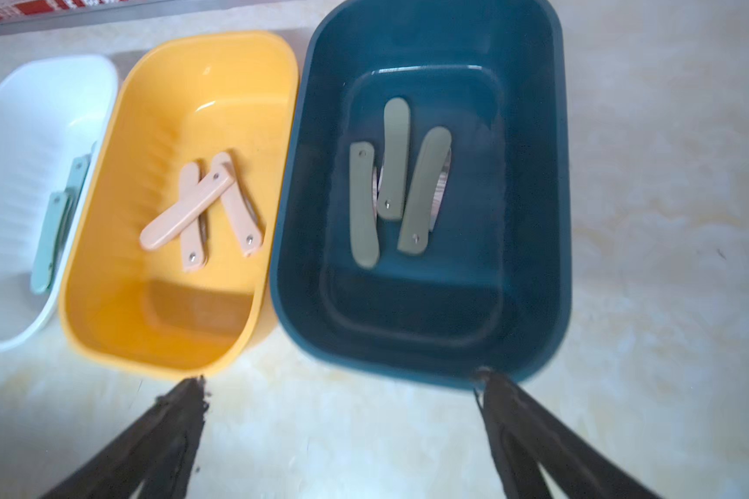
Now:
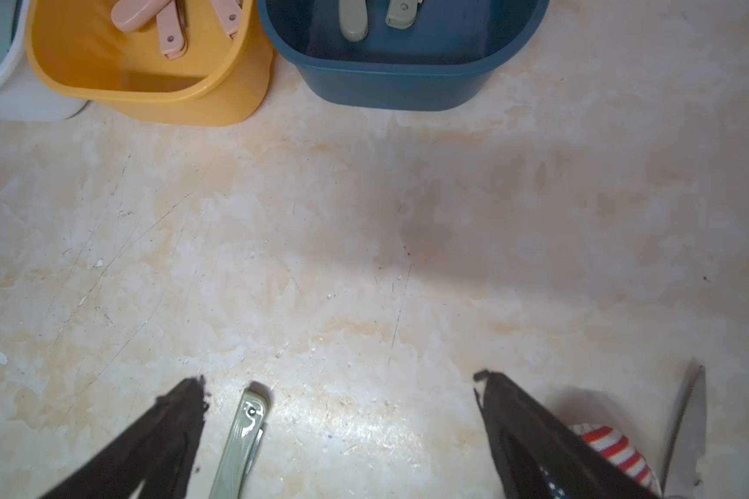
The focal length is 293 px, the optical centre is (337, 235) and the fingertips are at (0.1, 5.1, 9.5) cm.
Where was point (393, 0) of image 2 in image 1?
[403, 230]
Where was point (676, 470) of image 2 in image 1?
out of view
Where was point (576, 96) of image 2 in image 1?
[611, 339]
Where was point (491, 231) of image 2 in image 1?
out of view
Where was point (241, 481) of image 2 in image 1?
out of view
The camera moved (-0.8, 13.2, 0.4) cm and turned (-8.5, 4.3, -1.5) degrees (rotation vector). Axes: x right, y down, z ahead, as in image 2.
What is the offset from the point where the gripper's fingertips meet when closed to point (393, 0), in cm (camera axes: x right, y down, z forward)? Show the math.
Match in image 1: (403, 230)
Lens distortion: small, but non-square pixels can throw off triangulation
Depth ≈ 22.6 cm
Right of the camera ≈ 4.3 cm
Down from the camera ≈ -16.9 cm
From the fingertips = (right, down, depth) − fingertips = (4.3, -16.9, 22.6) − (0.1, 5.1, 9.5) = (4.2, -22.0, 13.1) cm
Would closing now pinch that exact spot? no
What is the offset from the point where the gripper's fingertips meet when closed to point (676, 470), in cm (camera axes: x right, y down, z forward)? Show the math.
Match in image 1: out of view, so can't triangulate
Depth ≈ 17.7 cm
Right of the camera ≈ 20.6 cm
Down from the camera ≈ 13.3 cm
From the fingertips = (right, down, depth) − fingertips = (20.6, 13.3, 17.7) − (0.1, 5.1, 9.5) = (20.5, 8.2, 8.2) cm
Would closing now pinch that exact spot? no
